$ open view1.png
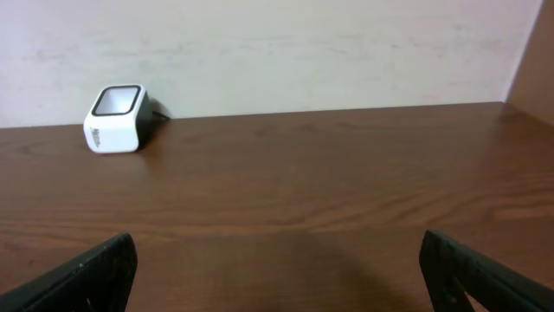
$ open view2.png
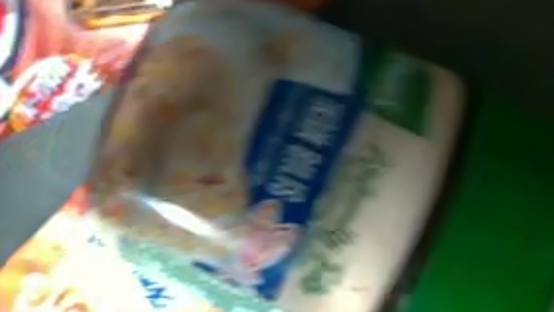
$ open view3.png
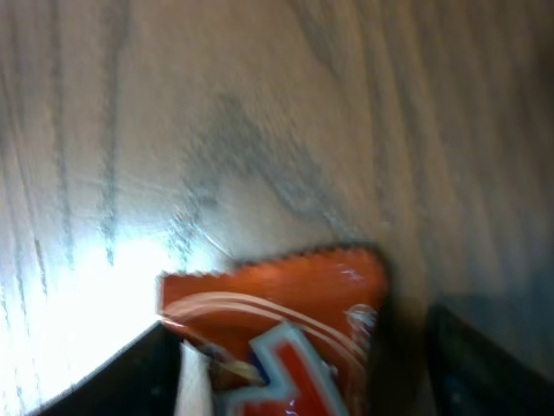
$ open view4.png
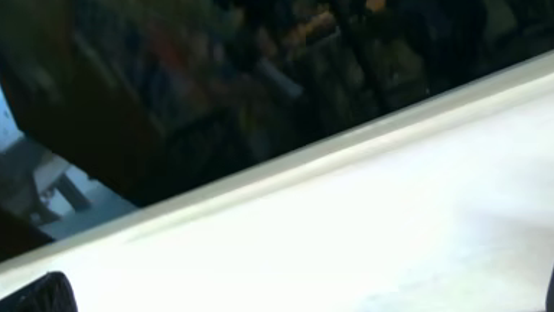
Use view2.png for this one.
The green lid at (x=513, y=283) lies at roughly 0.111 meters from the camera.
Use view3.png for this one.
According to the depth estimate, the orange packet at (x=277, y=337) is 0.085 meters from the camera.
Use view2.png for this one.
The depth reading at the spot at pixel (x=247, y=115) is 0.107 meters.
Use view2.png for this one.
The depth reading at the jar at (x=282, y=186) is 0.106 meters.
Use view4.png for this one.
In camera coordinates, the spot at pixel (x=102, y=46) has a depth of 0.645 meters.
